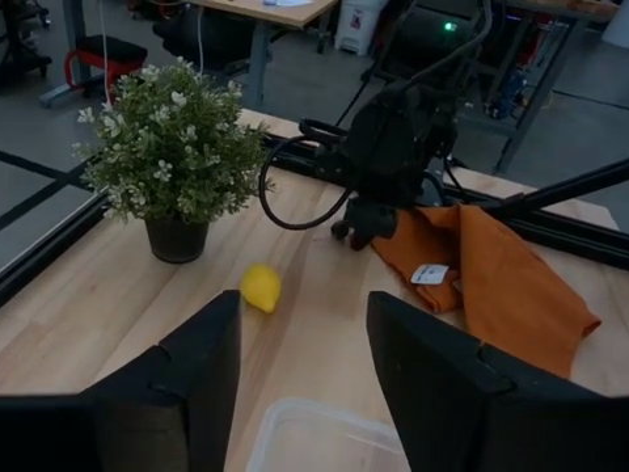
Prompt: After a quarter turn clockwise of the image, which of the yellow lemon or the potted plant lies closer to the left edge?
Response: the yellow lemon

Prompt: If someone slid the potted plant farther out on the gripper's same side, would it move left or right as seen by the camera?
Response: left

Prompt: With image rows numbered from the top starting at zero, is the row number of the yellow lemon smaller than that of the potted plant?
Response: no

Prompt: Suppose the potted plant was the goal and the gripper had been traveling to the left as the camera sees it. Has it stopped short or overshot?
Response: stopped short

